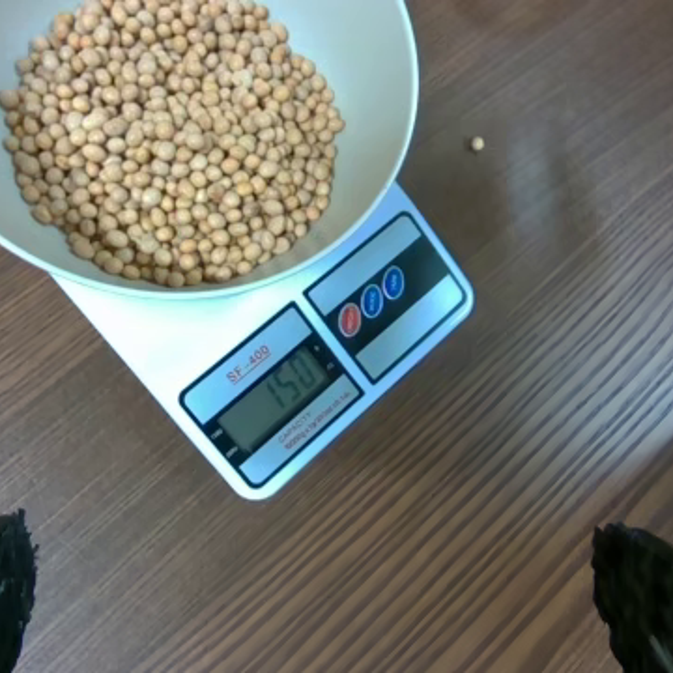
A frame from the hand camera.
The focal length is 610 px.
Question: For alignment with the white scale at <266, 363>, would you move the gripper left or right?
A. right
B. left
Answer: B.

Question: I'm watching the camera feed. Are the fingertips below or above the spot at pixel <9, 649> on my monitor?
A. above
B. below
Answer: A.

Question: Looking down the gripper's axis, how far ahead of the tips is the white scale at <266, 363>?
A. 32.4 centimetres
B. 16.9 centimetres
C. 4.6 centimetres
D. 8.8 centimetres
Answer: B.

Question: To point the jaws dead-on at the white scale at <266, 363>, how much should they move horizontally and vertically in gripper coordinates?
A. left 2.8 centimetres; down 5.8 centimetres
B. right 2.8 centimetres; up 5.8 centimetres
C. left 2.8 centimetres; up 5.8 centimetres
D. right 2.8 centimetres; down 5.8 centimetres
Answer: A.

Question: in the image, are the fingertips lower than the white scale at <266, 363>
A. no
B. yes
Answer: B.

